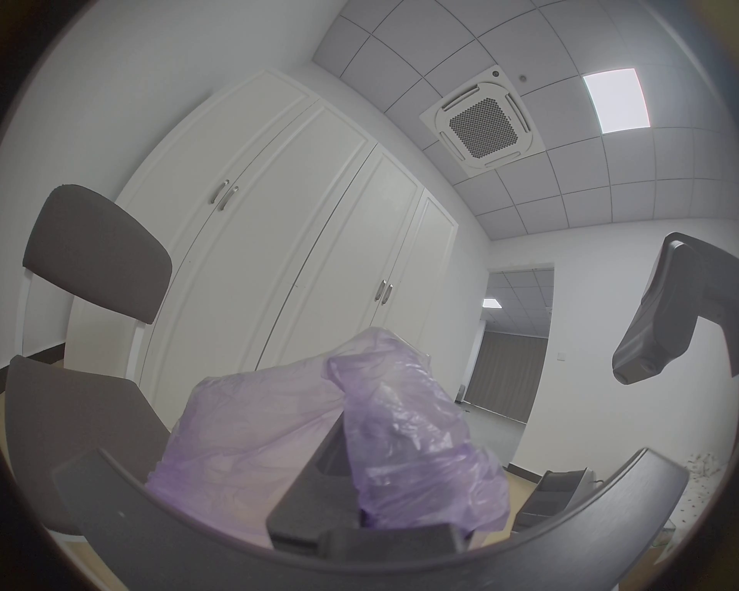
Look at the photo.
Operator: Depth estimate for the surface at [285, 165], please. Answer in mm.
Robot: Close to 695 millimetres.
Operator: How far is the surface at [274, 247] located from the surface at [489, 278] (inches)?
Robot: That's roughly 161.8 inches.
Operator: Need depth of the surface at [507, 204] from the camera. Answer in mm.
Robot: The depth is 2039 millimetres.
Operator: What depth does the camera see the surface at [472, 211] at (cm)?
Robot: The surface at [472, 211] sits about 244.7 centimetres away.
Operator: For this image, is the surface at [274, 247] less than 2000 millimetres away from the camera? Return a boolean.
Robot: True
